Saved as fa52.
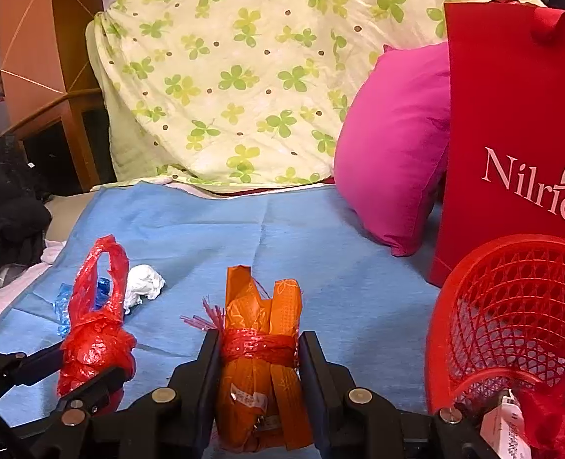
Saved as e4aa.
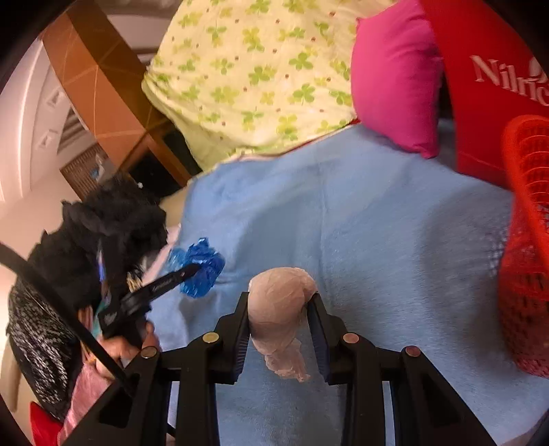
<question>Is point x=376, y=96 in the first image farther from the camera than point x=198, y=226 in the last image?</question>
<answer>no</answer>
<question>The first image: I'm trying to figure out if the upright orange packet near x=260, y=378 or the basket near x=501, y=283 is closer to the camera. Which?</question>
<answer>the upright orange packet</answer>
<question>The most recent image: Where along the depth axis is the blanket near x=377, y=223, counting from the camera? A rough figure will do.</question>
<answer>26 cm</answer>
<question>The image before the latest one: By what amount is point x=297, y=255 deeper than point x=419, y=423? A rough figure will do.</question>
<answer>40 cm</answer>
